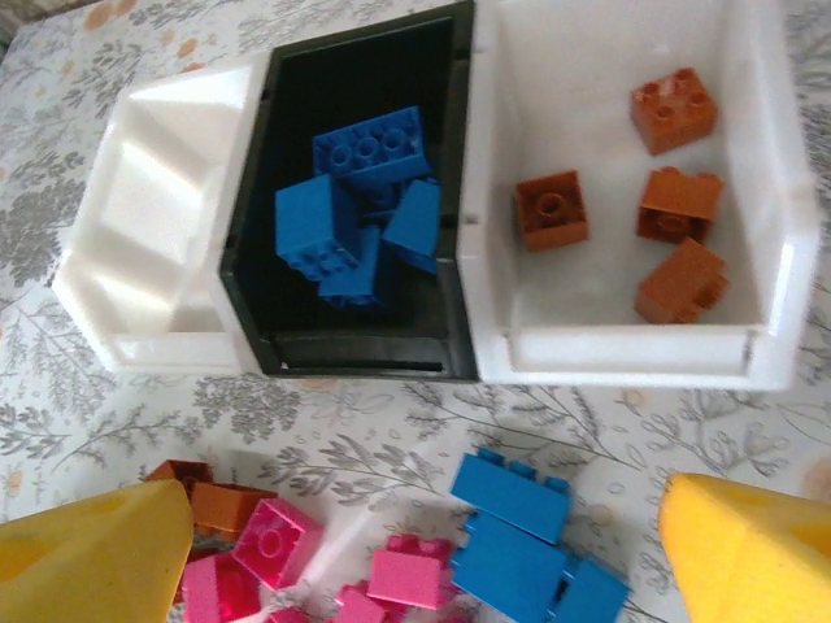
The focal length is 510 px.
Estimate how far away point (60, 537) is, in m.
0.070
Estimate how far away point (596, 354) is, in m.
0.209
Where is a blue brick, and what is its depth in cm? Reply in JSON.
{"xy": [509, 492], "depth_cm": 21.1}
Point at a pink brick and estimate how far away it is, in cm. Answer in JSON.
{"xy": [278, 541], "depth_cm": 25.1}
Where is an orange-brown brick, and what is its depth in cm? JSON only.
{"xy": [673, 107], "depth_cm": 25.1}
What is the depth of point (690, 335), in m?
0.193
